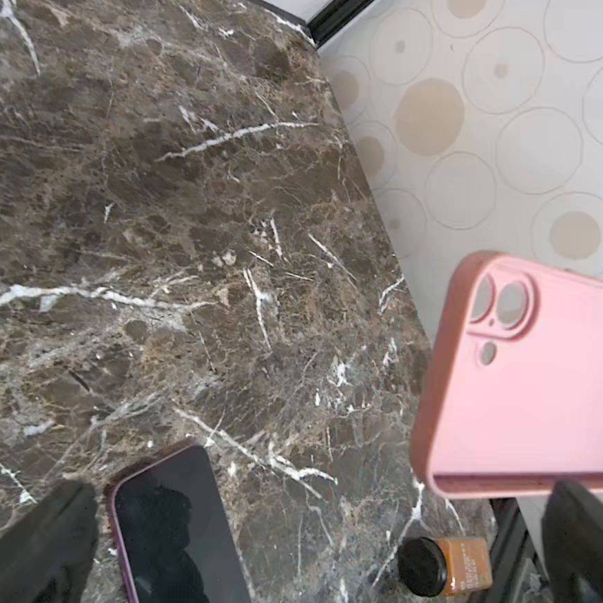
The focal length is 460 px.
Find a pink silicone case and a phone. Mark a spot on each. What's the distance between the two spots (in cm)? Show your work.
Pink silicone case: at (567, 411), depth ≈ 17.7 cm
Phone: at (186, 583), depth ≈ 28.1 cm
Gap in the image plane ≈ 22.0 cm
Depth gap = 28.1 − 17.7 = 10.4 cm
Distance = √(gap in the image plane² + depth gap²) = √(22.0² + 10.4²) = 24.3 cm
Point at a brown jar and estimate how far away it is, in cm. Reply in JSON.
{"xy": [443, 566], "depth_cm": 41.2}
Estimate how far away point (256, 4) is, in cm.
60.4
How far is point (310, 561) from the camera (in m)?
0.361
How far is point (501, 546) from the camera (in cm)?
58.3
